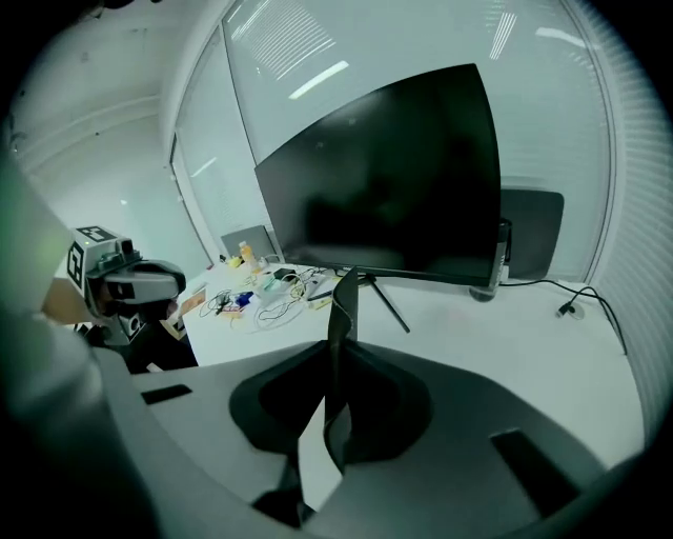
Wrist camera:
Which is farther away in this picture, the spot at column 434, row 333 or the spot at column 267, row 346?
Options: the spot at column 434, row 333 | the spot at column 267, row 346

the spot at column 267, row 346

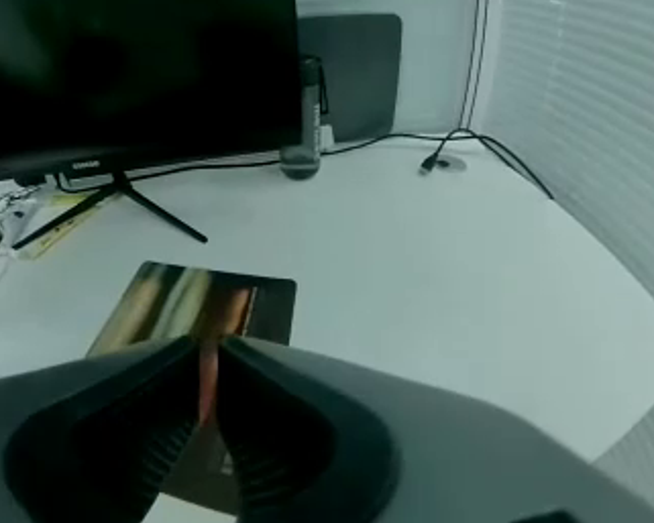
Which is farther away in this picture, the spot at column 414, row 292 or the spot at column 225, row 3?
Options: the spot at column 414, row 292 | the spot at column 225, row 3

the spot at column 414, row 292

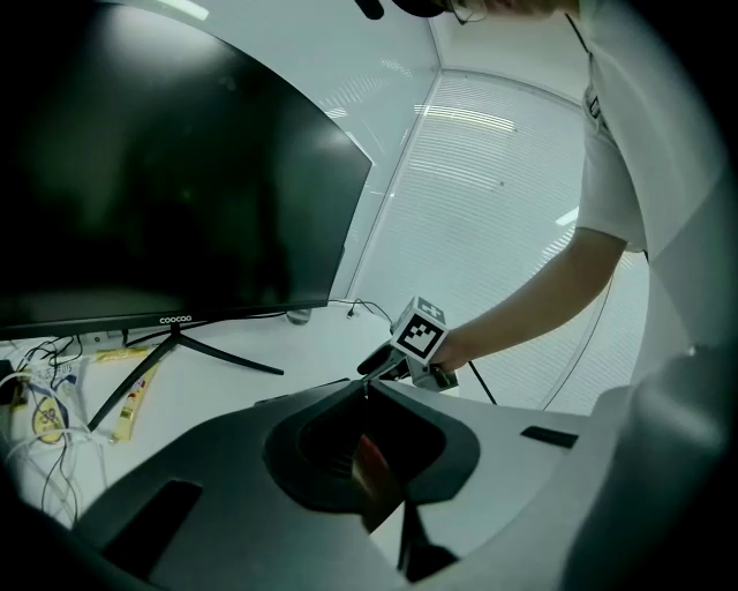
Which is farther away in this picture, the spot at column 436, row 211 or the spot at column 277, row 210?
Options: the spot at column 436, row 211 | the spot at column 277, row 210

the spot at column 436, row 211

